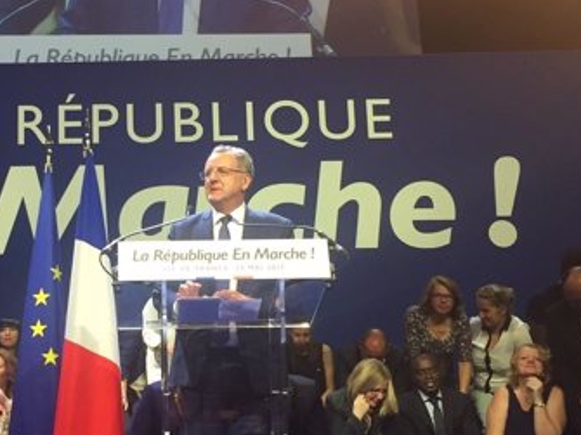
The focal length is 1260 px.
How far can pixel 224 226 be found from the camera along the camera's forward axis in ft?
13.7

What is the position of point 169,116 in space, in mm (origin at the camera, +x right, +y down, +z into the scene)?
(-789, -655, 8169)

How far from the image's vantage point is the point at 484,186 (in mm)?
8296

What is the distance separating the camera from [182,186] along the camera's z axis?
8131 millimetres

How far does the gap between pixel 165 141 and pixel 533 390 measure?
3088 millimetres

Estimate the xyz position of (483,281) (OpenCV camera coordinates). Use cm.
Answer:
(121, 41, 809)

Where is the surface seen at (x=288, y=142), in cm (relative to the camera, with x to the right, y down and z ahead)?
(-1, -49, 824)

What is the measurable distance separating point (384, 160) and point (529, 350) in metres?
2.35

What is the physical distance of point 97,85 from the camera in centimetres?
813

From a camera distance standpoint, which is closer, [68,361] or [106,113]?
[68,361]

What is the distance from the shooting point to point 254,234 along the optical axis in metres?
4.19

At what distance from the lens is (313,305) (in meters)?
4.07

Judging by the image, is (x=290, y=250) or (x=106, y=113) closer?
(x=290, y=250)

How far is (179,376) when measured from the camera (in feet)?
13.1

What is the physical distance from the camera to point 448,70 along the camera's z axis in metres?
8.36

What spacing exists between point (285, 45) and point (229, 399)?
4636 millimetres

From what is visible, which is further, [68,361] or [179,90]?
[179,90]

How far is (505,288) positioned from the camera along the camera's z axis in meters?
6.91

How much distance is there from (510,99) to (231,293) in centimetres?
486

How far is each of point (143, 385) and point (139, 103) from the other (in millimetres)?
2302

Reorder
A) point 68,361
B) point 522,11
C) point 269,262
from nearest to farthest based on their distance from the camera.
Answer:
point 269,262 < point 68,361 < point 522,11

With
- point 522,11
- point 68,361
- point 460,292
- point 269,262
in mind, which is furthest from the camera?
point 522,11

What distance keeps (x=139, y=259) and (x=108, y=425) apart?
1829 mm
